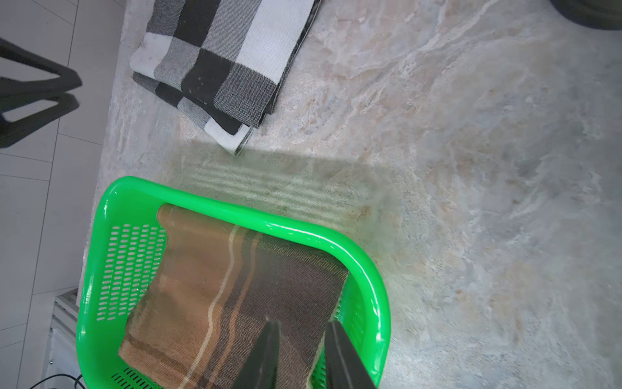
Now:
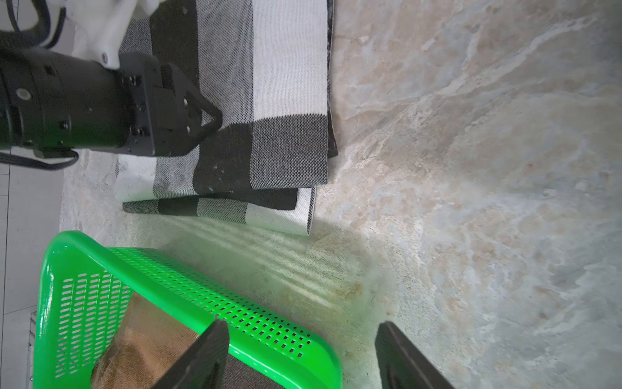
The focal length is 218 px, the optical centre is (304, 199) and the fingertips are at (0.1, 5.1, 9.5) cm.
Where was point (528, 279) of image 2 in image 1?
[500, 176]
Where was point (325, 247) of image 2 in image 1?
[338, 181]
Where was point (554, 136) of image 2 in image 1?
[505, 68]
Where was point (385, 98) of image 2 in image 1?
[380, 59]
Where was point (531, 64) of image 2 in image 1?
[484, 21]
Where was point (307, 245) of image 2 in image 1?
[323, 182]
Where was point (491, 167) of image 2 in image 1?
[464, 96]
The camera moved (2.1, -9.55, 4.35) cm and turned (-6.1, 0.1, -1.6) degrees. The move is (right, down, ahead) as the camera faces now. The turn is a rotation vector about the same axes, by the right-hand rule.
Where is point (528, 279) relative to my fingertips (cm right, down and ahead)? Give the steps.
Same point in image 1: (500, 176)
Lens distortion: small
Without the rotation = (500, 176) rotated by (6.1, -0.1, 1.6) degrees = (503, 158)
Shift in y = 158 - 279 = -121 px
Pixels from centre = 158 - 199 = -41 px
Depth = (focal length * move down - pixels from centre * move ahead) / shift = (218 * (-9.55) - (-41) * 4.35) / (-121) = (-2081.9 - (-178.35)) / (-121) = -1903.55 / (-121) = 15.7 cm
Right of the camera ~ 16.2 cm
Down from the camera ~ 5.4 cm
From the fingertips = (right, down, depth) - fingertips = (16.2, 5.4, 15.7) - (0.1, 5.1, 9.5) = (16.1, 0.3, 6.2) cm
Between the fingers? no
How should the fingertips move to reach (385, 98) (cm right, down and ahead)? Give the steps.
Same point in image 1: (380, 59)
Lens distortion: small, but non-square pixels can throw off triangulation
Depth ~ 20.2 cm
Right of the camera ~ 7.5 cm
Down from the camera ~ -8.8 cm
From the fingertips = (right, down, depth) - fingertips = (7.5, -8.8, 20.2) - (0.1, 5.1, 9.5) = (7.4, -13.9, 10.7) cm
Between the fingers? no
